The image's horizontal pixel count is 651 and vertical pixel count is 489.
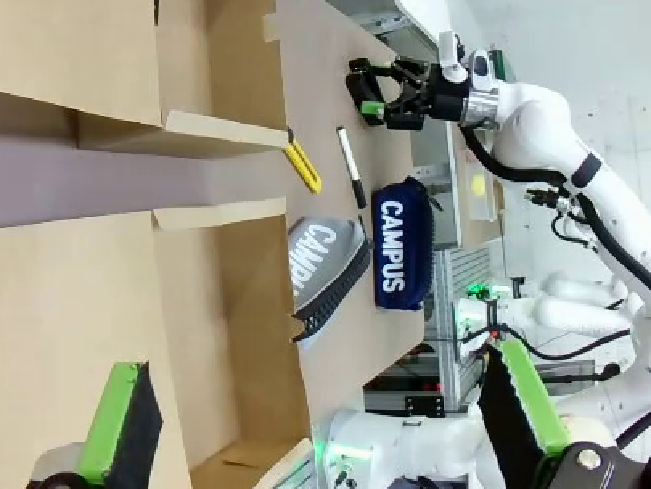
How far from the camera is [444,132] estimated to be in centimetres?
210.8

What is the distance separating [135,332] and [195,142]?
0.168 m

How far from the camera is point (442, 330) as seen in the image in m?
2.129

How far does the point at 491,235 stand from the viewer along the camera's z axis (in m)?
2.280

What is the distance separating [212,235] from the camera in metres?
0.561

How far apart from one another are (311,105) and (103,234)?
1.657ft

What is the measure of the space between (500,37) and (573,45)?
46.5cm

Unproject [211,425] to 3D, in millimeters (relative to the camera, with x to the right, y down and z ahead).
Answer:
(-108, 175, 538)

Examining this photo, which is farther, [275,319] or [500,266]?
[500,266]

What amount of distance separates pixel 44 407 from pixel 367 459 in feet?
2.704

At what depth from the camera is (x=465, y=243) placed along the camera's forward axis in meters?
2.036

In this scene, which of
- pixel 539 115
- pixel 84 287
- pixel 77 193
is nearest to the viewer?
pixel 84 287

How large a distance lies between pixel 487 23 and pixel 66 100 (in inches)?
142.08

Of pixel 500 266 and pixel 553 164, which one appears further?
pixel 500 266

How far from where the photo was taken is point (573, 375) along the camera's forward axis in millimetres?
2535

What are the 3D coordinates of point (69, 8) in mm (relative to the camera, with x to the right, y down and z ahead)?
(-140, -129, 281)

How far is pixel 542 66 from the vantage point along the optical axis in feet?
10.814

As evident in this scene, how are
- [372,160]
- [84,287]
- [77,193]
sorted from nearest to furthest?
[84,287], [77,193], [372,160]

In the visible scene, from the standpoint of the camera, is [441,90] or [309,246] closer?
[309,246]

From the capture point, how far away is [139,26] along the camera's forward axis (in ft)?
1.152

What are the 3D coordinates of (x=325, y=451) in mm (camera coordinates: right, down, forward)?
(3, 382, 1035)

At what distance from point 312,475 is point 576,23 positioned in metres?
3.186

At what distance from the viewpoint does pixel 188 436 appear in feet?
1.658
